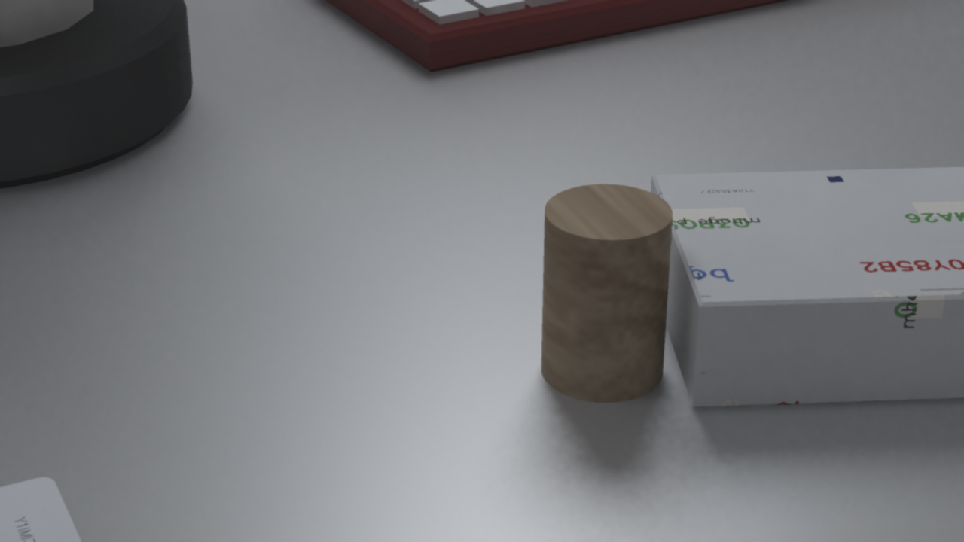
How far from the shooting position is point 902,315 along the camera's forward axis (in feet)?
1.303

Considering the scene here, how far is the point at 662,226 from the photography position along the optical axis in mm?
394

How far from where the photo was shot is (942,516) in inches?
14.50

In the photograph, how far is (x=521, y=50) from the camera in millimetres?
612

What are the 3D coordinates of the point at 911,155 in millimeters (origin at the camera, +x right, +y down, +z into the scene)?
(135, -36, 537)

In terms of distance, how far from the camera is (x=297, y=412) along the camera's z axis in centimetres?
40.4

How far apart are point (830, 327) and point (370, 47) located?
0.892ft

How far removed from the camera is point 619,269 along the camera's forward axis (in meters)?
0.391

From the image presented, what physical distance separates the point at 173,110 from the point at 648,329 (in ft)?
0.697

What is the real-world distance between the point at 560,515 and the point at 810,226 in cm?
10.9

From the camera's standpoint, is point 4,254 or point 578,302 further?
point 4,254

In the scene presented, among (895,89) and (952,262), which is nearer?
(952,262)

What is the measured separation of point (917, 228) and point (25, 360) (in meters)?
0.226

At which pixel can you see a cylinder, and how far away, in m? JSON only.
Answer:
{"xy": [605, 292], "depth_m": 0.394}

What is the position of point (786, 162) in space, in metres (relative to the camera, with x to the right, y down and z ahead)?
(0.095, -0.034, 0.532)

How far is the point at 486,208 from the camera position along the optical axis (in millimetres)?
502

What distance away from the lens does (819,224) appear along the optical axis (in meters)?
0.428

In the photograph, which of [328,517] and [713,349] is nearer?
[328,517]
